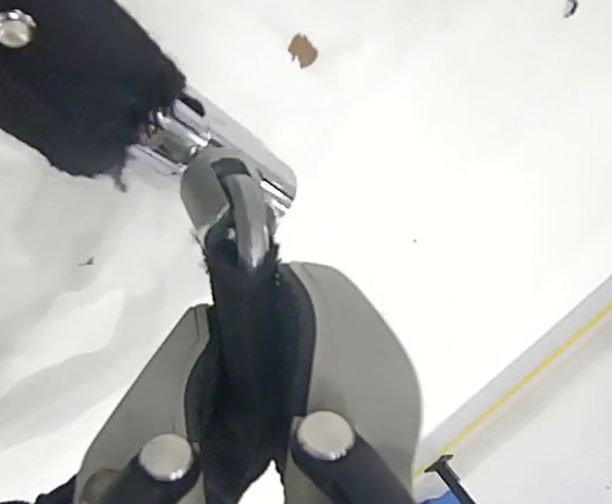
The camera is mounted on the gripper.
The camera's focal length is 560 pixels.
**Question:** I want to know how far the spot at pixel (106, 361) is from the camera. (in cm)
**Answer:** Approximately 17.4 centimetres

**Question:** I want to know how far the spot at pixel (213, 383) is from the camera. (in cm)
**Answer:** Approximately 10.3 centimetres

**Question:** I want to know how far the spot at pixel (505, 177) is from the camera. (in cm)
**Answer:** Approximately 22.6 centimetres

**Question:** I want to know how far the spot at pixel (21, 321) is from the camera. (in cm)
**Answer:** Approximately 14.5 centimetres

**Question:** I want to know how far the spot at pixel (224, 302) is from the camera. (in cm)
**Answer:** Approximately 10.2 centimetres

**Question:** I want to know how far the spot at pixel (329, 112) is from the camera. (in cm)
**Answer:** Approximately 15.7 centimetres

